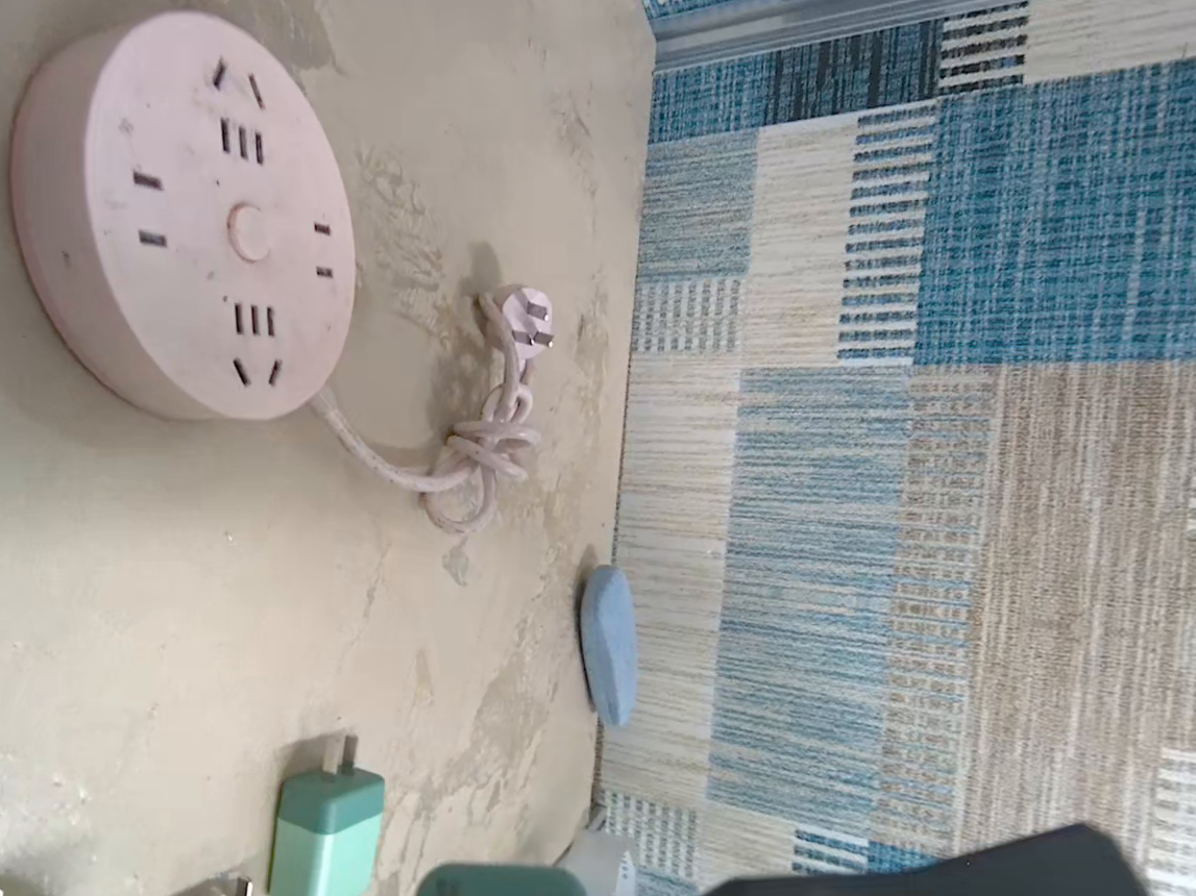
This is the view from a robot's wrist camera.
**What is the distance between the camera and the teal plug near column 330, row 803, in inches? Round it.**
About 11 inches

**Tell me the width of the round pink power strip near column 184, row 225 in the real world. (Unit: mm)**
About 96 millimetres

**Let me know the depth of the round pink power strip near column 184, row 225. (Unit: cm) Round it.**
About 18 centimetres

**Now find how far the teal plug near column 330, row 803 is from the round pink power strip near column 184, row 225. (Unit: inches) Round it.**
About 8 inches

